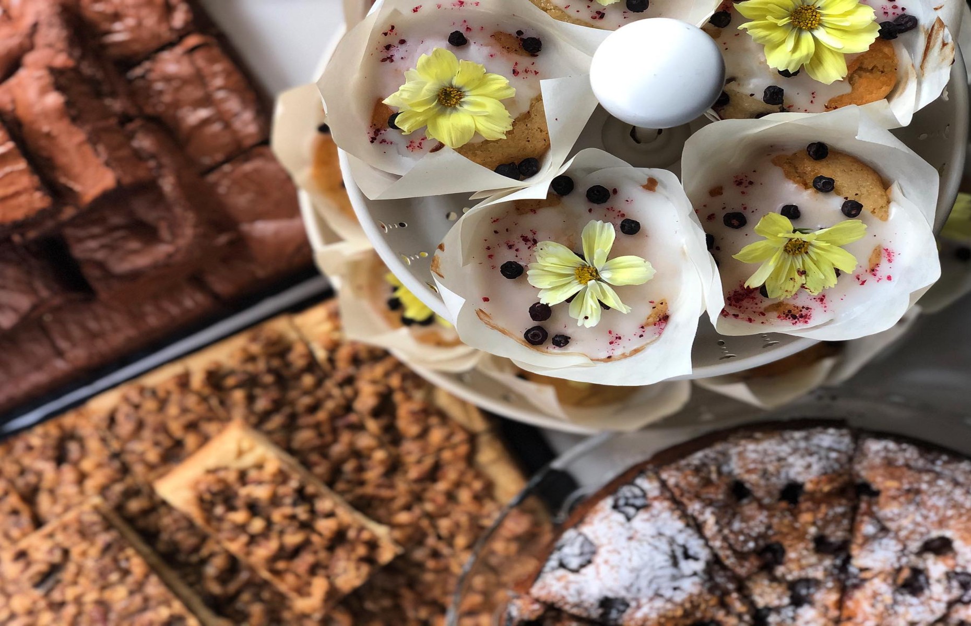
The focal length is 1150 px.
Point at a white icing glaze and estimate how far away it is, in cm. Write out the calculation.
Position in the image: (567, 232)
Edges: (472, 290), (687, 234)
Size in pixels = √((687 - 472)² + (290 - 234)²) = 222 px
Actual size ≈ 6.6 cm
Distance from the camera = focal length · actual size / size in pixels = 1150 · 6.6 / 222 = 34.2 cm
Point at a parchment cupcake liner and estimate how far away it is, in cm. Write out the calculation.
Position in the image: (560, 221)
Edges: (432, 272), (718, 279)
Size in pixels = √((718 - 432)² + (279 - 272)²) = 286 px
Actual size ≈ 8.4 cm
Distance from the camera = focal length · actual size / size in pixels = 1150 · 8.4 / 286 = 33.8 cm
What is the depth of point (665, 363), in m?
0.33
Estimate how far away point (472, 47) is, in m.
0.34
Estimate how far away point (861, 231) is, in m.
0.33
